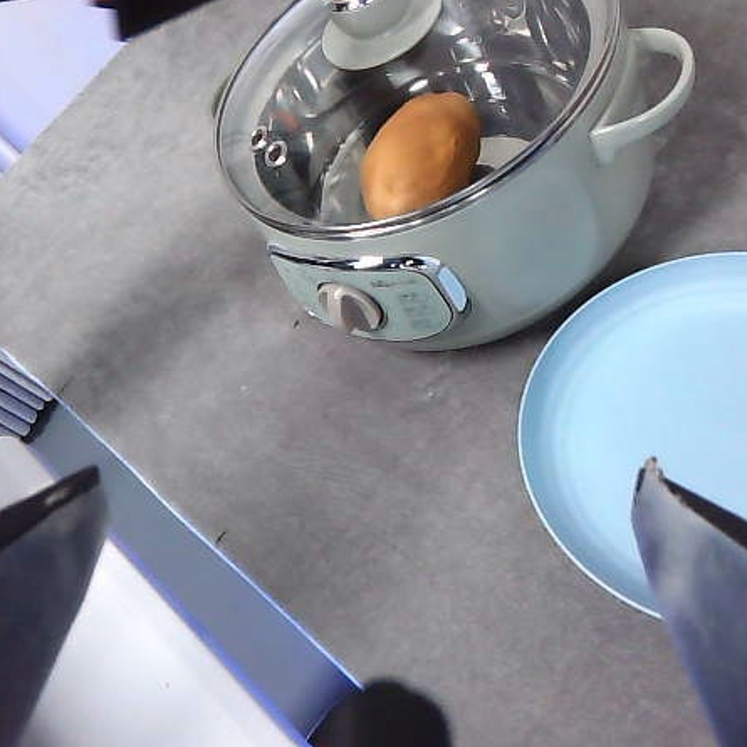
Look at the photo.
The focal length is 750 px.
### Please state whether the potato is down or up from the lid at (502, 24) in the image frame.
down

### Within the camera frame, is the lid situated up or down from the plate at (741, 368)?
up

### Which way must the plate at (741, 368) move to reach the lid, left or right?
left

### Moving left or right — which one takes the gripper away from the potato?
left

